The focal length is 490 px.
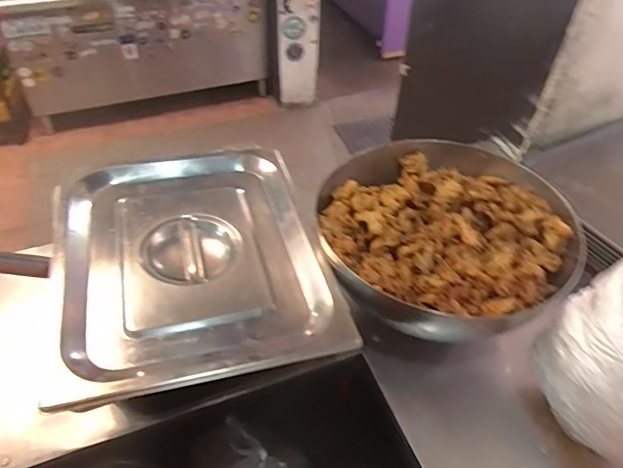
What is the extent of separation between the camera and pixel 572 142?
30.90 inches

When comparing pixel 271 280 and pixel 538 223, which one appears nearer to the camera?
pixel 271 280

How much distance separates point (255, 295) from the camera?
48.1 cm

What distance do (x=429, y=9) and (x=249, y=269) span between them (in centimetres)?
72.6

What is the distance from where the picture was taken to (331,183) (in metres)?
0.599

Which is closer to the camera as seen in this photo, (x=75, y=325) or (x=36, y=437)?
(x=75, y=325)

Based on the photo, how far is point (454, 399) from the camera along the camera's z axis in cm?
52.3

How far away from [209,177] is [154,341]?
256 mm

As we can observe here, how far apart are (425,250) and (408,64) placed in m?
0.663

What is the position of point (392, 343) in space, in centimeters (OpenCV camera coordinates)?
(9.3, 12.6, 56.7)

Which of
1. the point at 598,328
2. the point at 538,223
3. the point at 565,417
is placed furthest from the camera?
the point at 538,223

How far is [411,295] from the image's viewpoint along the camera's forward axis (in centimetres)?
52.0

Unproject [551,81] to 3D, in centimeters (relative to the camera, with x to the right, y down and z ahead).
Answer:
(34.7, -22.0, 71.2)

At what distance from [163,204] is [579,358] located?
452 millimetres

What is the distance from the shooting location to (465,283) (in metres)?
0.507

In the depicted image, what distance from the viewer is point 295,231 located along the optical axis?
551 millimetres

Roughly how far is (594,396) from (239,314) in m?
0.317

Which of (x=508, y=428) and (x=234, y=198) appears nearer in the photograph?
(x=508, y=428)

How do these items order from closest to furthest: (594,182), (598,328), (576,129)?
(598,328), (594,182), (576,129)

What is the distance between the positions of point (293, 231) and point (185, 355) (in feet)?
0.614

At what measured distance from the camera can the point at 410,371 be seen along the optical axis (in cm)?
54.6

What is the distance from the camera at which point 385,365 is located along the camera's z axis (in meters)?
0.552

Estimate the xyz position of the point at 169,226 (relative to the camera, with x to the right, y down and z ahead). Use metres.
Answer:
(-0.157, -0.009, 0.545)
